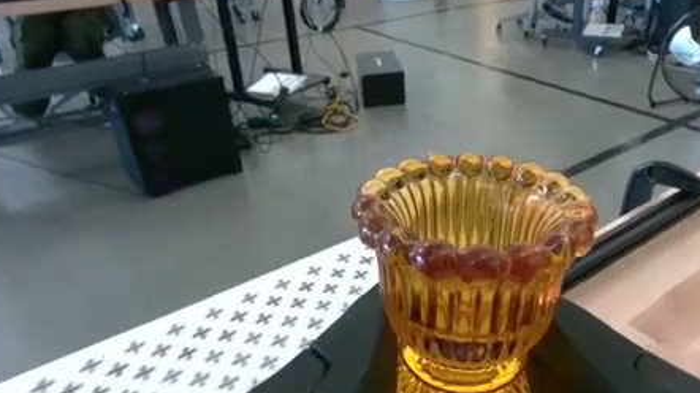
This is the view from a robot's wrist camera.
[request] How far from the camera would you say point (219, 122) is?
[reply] 245.8 centimeters.
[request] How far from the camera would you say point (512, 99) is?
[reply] 319.8 centimeters.
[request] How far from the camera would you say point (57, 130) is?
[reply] 256.8 centimeters.
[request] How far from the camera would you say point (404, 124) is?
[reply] 298.2 centimeters.
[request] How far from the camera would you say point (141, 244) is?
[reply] 212.5 centimeters.
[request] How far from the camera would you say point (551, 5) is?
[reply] 434.8 centimeters.
